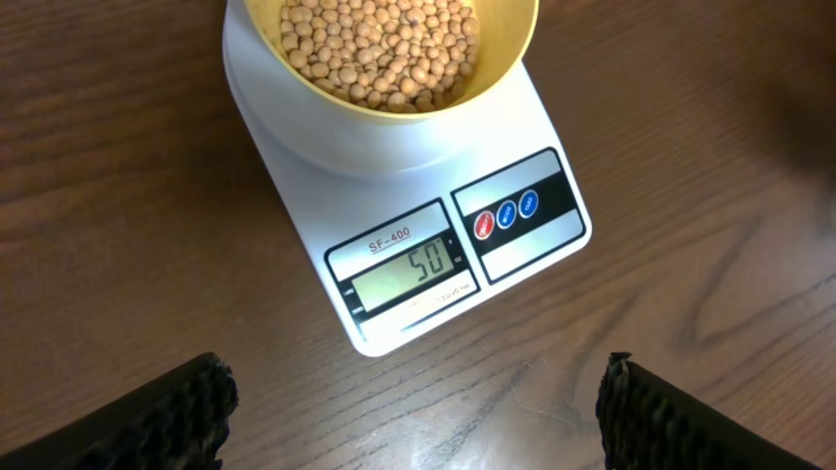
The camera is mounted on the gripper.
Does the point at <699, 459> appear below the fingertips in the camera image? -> Yes
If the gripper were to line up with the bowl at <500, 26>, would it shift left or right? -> right
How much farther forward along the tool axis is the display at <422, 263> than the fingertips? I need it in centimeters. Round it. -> 12
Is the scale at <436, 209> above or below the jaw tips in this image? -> Above
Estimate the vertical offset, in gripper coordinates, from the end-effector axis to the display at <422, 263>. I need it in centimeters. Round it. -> down: 4
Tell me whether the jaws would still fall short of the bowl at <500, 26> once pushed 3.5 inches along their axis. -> Yes
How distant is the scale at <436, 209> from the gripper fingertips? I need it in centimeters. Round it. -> 14
